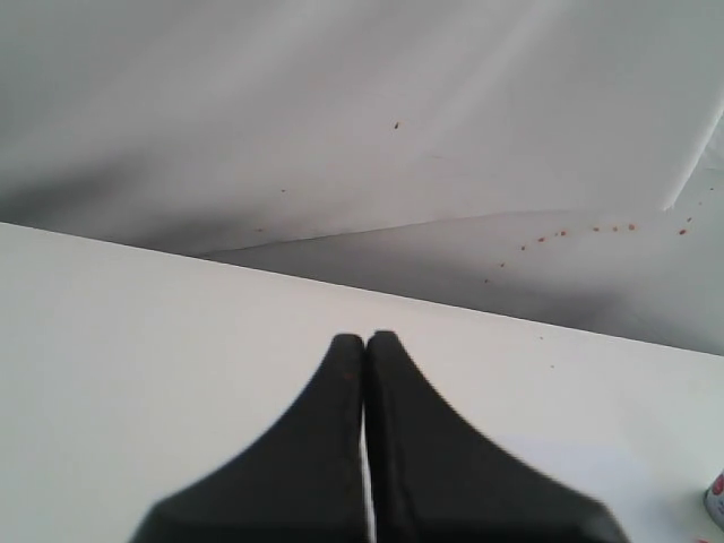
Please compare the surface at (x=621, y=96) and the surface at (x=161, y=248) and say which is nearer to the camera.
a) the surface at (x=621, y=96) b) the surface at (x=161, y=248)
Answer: a
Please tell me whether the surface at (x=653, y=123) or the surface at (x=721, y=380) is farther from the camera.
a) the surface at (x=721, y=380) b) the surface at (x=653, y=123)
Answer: a
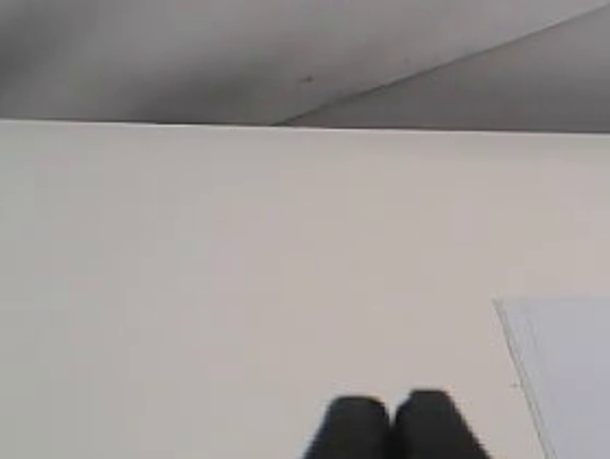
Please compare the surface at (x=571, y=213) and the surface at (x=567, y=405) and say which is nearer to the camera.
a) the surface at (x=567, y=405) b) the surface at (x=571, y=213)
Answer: a
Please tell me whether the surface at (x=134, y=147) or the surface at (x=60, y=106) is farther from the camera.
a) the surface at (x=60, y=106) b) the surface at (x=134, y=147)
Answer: a
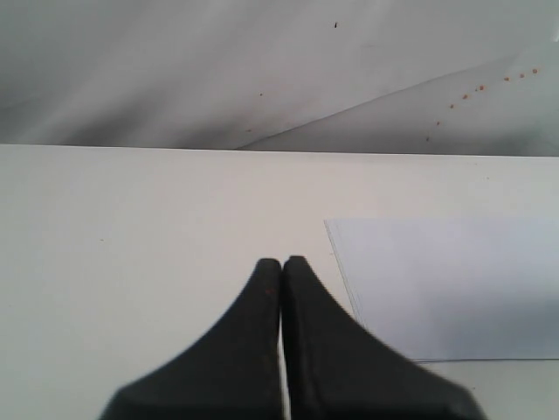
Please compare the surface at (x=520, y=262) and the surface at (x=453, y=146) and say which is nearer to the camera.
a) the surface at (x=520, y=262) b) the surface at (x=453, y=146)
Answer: a
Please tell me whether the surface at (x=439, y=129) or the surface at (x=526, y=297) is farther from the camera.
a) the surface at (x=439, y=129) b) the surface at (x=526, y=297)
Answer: a
